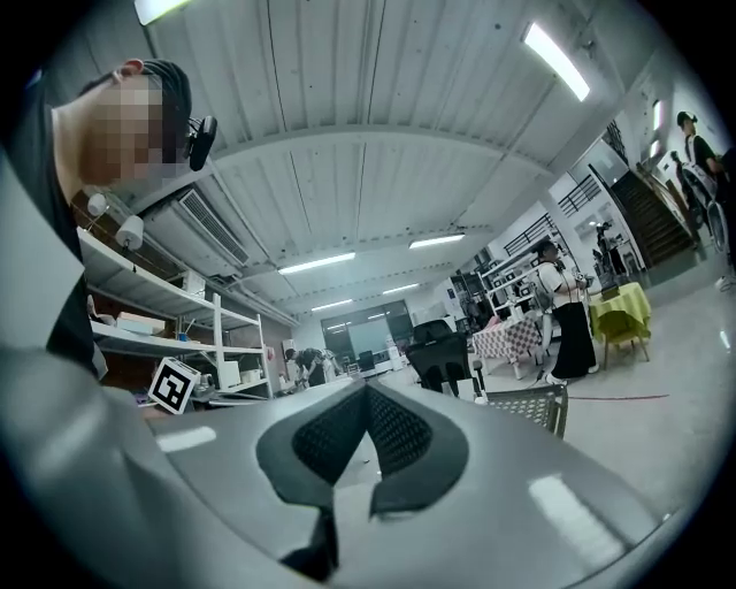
A string stretched from the spot at (493, 201) to the spot at (275, 316) would measure 5.7m.
Relative to the camera, the spot at (397, 351) sits at a depth of 5.2m.
The z-distance from the camera to the spot at (477, 338) is 2.6m.
